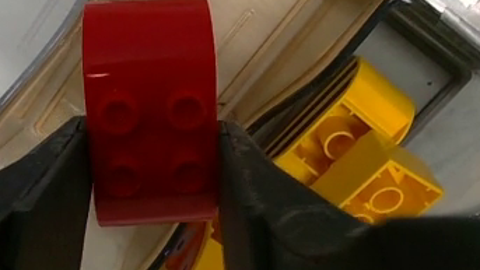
If the yellow lego at pixel 378,181 were picked up and set down at the red lego at pixel 149,51, it would have traveled across the image to the left.
Compared with the red lego at pixel 149,51, the yellow lego at pixel 378,181 is, in distance from the camera, farther.
The vertical direction in the picture that takes the yellow lego at pixel 378,181 to the red lego at pixel 149,51 is up.
